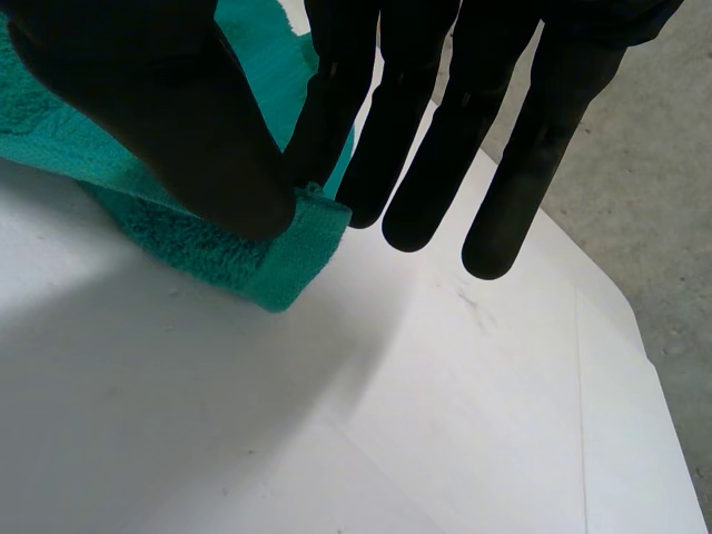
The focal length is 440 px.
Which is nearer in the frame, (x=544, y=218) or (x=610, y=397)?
(x=610, y=397)

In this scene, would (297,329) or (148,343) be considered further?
(297,329)

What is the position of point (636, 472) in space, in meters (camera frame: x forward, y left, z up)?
(0.298, -0.196, -0.144)

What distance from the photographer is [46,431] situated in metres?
0.113

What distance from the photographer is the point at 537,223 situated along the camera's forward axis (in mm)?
556

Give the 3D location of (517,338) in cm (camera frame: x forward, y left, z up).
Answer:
(30.9, -11.7, -5.3)

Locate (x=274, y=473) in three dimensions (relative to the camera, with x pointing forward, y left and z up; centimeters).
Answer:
(14.3, 2.5, -6.9)

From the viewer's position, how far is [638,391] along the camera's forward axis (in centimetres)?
39.0

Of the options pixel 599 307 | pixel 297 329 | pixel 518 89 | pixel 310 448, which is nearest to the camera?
pixel 310 448

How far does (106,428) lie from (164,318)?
0.129 feet

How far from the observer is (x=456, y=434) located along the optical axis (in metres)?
0.208

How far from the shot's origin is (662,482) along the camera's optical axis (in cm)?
31.3

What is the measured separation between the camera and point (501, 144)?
2.030ft

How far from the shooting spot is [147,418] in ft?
0.424

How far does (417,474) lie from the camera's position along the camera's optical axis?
17.9cm

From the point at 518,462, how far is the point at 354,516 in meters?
0.113

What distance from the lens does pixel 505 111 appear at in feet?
1.973

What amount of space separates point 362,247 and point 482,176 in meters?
0.326

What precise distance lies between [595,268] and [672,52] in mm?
274

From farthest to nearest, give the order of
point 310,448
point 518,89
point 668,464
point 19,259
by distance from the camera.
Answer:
point 518,89
point 668,464
point 310,448
point 19,259

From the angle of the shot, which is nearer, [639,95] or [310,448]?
[310,448]

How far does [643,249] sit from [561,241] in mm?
132
